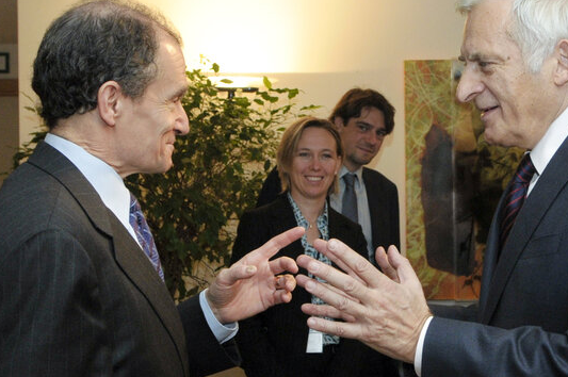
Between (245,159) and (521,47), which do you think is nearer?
(521,47)

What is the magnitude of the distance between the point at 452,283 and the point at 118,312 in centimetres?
431

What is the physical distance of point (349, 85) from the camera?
222 inches

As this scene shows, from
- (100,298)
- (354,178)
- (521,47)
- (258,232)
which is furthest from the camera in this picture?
(354,178)

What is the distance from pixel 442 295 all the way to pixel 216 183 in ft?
6.03

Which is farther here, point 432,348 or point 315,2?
point 315,2

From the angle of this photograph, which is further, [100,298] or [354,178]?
[354,178]

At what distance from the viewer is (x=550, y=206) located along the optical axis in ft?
5.51

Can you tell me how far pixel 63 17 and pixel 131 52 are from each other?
5.9 inches

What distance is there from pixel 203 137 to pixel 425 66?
178 centimetres

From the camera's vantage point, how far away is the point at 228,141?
467cm

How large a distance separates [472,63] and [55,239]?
1.04 metres

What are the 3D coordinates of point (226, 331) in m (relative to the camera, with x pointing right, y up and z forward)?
(-0.15, -0.37, 2.16)

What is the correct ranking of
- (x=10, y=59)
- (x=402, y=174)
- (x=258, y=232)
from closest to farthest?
(x=258, y=232)
(x=402, y=174)
(x=10, y=59)

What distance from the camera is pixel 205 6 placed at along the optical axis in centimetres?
571

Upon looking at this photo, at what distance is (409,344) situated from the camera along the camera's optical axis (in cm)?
158

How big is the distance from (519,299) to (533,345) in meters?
0.21

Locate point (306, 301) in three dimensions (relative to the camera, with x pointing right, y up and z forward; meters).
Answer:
(0.09, -0.47, 3.51)

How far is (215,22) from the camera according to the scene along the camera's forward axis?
571 centimetres

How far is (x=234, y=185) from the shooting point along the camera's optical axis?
467cm

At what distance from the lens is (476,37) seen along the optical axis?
1908 millimetres

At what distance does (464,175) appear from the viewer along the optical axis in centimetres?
559

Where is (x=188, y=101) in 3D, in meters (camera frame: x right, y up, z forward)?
(-0.53, 0.48, 4.68)
